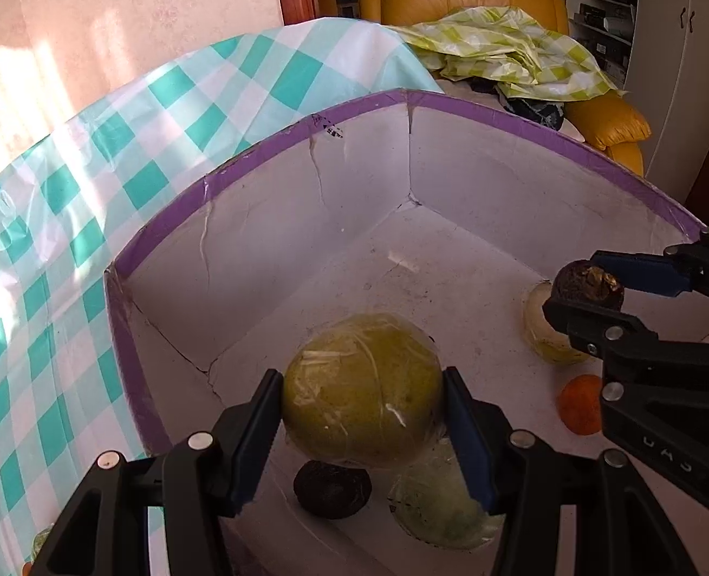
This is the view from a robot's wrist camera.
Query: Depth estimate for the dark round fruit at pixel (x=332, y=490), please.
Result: 15.1 centimeters
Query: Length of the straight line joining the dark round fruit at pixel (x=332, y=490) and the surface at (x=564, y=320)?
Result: 14.1 centimeters
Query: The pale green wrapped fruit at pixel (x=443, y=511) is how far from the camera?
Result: 13.1 centimeters
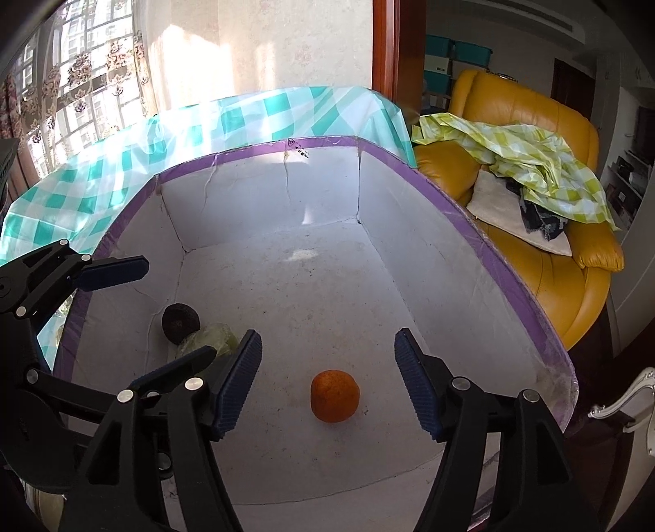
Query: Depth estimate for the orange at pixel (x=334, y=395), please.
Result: 14.8 centimeters
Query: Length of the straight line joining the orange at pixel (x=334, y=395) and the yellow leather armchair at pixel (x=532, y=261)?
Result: 77.6 centimeters
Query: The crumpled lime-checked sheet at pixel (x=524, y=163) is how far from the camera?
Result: 64.1 centimeters
